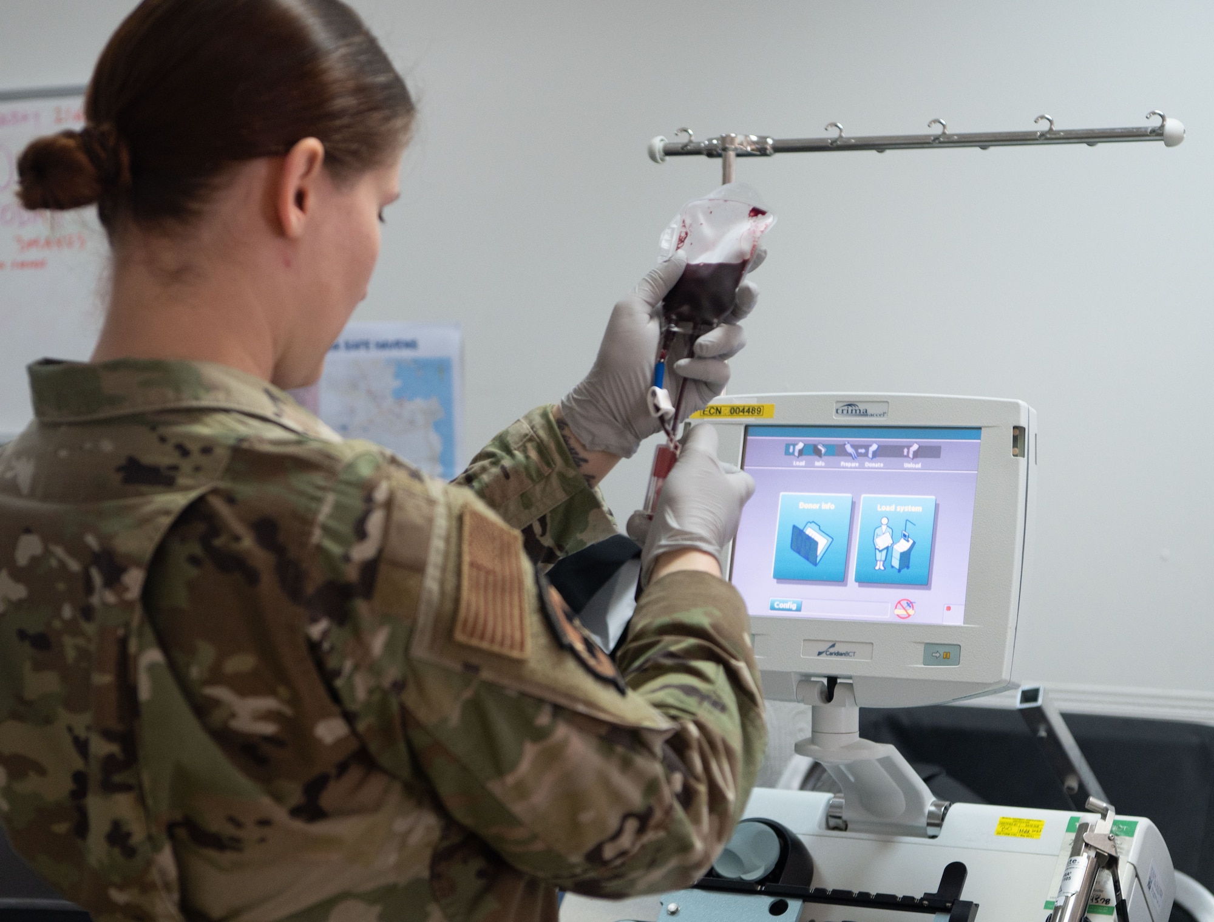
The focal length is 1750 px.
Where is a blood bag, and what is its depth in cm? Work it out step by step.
Position in the image: (712, 252)
Edge pixels: (682, 324), (742, 182)
Size in pixels = √((742 − 682)² + (324 − 182)²) = 154 px
True size ≈ 11.5 cm
Depth = focal length × true size / size in pixels = 1750 × 11.5 / 154 = 130.7 cm
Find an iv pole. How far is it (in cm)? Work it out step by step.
Position in the image: (904, 142)
Edge pixels: (649, 149), (1181, 131)
Size in pixels = √((1181 − 649)² + (149 − 131)²) = 532 px
True size ≈ 43.0 cm
Depth = focal length × true size / size in pixels = 1750 × 43.0 / 532 = 141.4 cm
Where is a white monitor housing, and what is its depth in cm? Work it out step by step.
Position in the image: (882, 539)
Edge pixels: (814, 393), (955, 699)
Size in pixels = √((955 − 814)² + (699 − 393)²) = 337 px
True size ≈ 28.0 cm
Depth = focal length × true size / size in pixels = 1750 × 28.0 / 337 = 145.4 cm
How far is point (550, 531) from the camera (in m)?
1.35
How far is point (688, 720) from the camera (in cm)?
99.4
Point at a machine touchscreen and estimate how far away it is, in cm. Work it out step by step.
Position in the image: (857, 523)
Edge pixels: (738, 533), (971, 513)
Size in pixels = √((971 − 738)² + (533 − 513)²) = 234 px
True size ≈ 19.6 cm
Depth = focal length × true size / size in pixels = 1750 × 19.6 / 234 = 146.6 cm
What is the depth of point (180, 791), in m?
0.94
